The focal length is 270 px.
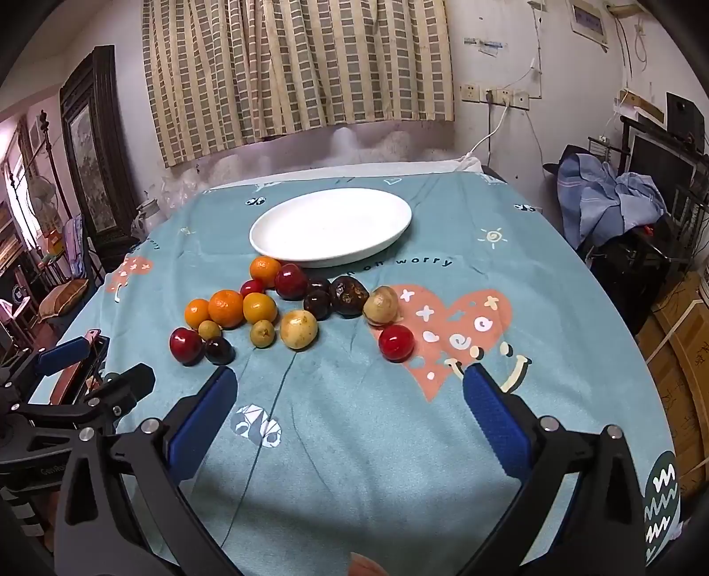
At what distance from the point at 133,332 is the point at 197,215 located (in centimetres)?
40.2

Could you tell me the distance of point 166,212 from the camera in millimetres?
1040

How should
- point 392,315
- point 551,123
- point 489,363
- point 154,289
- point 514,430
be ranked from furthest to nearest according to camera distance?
1. point 551,123
2. point 154,289
3. point 392,315
4. point 489,363
5. point 514,430

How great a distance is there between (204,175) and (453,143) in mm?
1293

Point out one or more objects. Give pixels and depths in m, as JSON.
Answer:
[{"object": "white oval plate", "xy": [330, 228], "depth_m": 0.443}]

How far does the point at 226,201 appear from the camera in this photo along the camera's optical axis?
0.654 metres

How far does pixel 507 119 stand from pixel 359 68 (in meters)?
0.699

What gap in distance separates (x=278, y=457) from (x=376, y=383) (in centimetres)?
10.2

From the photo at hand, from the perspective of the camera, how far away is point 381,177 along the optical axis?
2.078ft

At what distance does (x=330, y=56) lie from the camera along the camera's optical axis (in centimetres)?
83.8

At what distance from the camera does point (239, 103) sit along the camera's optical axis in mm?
908

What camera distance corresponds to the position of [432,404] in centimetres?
19.7

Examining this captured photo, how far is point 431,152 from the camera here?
109.4 centimetres

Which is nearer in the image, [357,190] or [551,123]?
[357,190]

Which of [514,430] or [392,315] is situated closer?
[514,430]

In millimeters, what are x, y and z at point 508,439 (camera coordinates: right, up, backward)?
(49, -47, -65)

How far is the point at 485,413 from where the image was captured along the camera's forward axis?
0.270 feet

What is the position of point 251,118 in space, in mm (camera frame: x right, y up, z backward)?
(-415, 709, -911)
